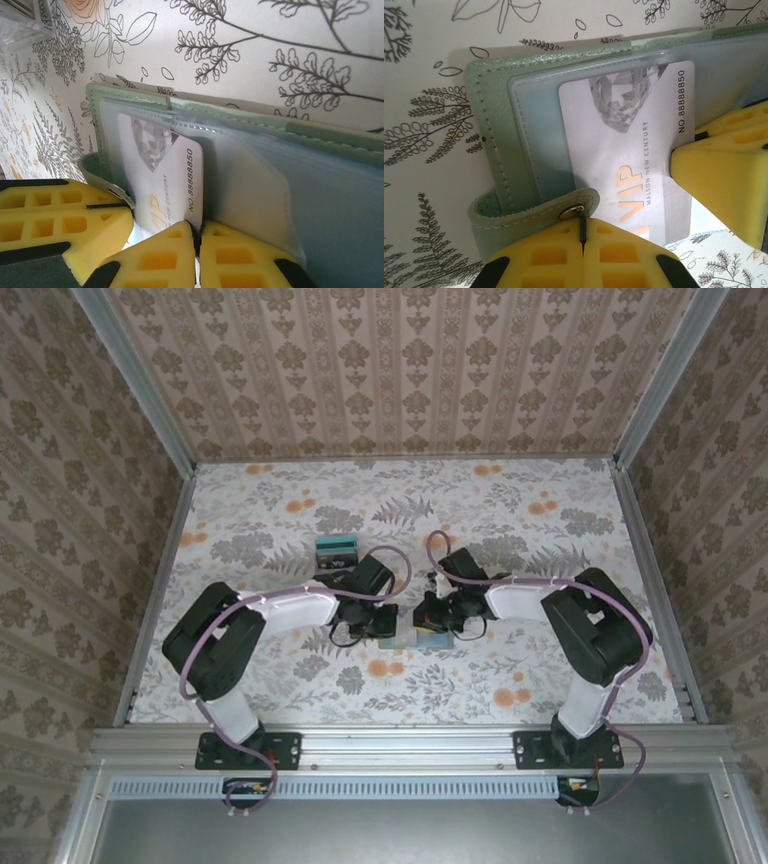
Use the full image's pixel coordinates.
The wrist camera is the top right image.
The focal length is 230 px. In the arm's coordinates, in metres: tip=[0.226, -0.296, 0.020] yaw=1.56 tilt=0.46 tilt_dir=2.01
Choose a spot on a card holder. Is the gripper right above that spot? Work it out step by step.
Card holder: at (495, 120)
Going straight down, the gripper lands at: (575, 220)
Gap right in the picture ≈ -0.029 m
Gap up in the picture ≈ 0.047 m
Picture right, in the arm's axes = (cos(yaw), sin(yaw)) = (cos(1.56), sin(1.56)) = (0.011, 1.000)
Picture up, in the arm's axes = (-sin(yaw), cos(yaw)) = (-1.000, 0.011)
Move = gap right × picture right + gap up × picture up = -0.029 × (0.011, 1.000) + 0.047 × (-1.000, 0.011) = (-0.047, -0.028) m
New position = tip + move = (0.226, -0.296) + (-0.047, -0.028) = (0.179, -0.324) m
Length of the move = √((-0.047)² + (-0.028)²) = 0.055 m
Lined up (within 0.02 m)? 0.055 ≥ 0.02, so no
